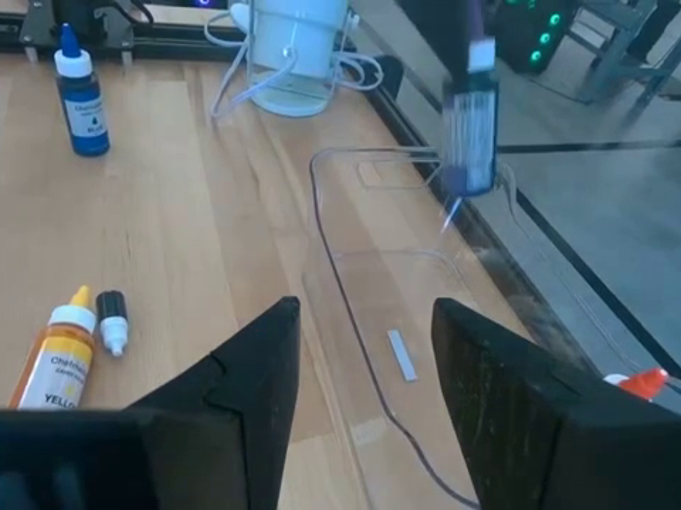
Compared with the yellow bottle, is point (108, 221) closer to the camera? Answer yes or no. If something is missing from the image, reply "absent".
No
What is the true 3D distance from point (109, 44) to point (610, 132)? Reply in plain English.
The segment joining point (109, 44) and point (610, 132) has a length of 3182 mm.
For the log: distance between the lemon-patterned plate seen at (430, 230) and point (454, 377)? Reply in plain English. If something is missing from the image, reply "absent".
absent
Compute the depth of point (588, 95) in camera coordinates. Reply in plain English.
The estimated depth of point (588, 95) from the camera is 3268 mm.
